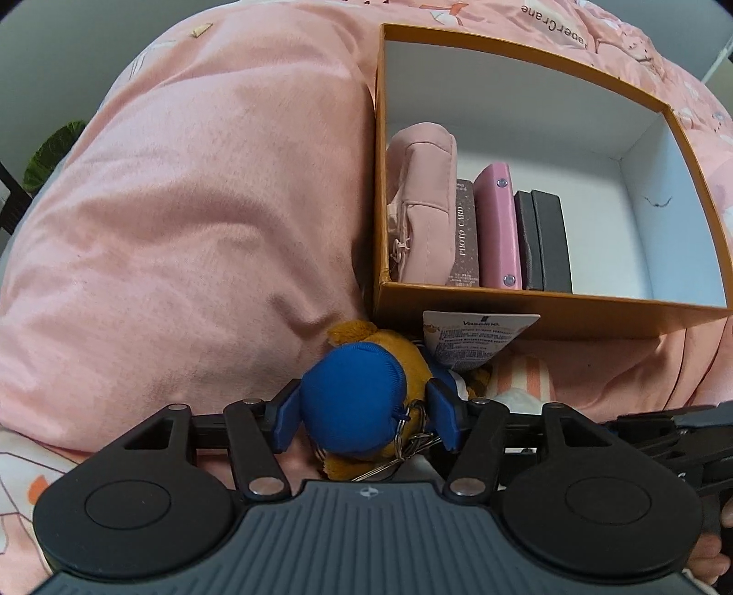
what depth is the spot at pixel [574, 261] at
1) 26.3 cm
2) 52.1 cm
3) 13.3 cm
1
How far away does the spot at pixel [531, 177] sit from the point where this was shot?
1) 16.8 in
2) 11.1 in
2
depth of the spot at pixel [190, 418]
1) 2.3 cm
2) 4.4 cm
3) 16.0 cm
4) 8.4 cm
4
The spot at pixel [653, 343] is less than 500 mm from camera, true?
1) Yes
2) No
1
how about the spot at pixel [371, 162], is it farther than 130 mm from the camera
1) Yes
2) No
1
